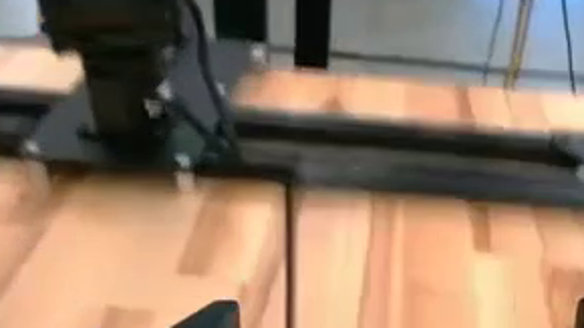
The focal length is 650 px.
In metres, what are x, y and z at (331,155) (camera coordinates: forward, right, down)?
(0.500, 0.031, -0.005)

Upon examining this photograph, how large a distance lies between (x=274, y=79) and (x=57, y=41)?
0.226m

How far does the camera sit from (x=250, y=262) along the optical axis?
1.357ft

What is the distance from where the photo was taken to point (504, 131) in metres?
0.514

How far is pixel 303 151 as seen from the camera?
50.2 cm

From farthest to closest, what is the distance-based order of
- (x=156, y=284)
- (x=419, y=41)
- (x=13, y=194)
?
1. (x=419, y=41)
2. (x=13, y=194)
3. (x=156, y=284)

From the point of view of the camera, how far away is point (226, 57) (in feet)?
2.026

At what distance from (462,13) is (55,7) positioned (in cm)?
302.6

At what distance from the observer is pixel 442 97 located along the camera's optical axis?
600 mm

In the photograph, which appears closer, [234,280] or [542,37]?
[234,280]

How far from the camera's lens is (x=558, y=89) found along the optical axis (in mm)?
2536

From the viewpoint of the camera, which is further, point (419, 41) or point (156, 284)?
point (419, 41)

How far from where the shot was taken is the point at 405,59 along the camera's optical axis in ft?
8.934

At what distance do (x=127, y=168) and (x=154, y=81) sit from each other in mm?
65

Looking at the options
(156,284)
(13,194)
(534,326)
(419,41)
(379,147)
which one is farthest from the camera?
(419,41)

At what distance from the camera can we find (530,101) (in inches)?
23.41

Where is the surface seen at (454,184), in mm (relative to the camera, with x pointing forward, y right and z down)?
(467, 119, 15)

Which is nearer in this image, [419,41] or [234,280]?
[234,280]

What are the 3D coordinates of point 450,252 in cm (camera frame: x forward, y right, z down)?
(42.0, 10.5, 5.9)

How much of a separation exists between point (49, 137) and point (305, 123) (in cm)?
19.0

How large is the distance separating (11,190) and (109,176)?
0.219 ft

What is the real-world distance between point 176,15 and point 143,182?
0.399ft

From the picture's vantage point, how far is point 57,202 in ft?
1.531
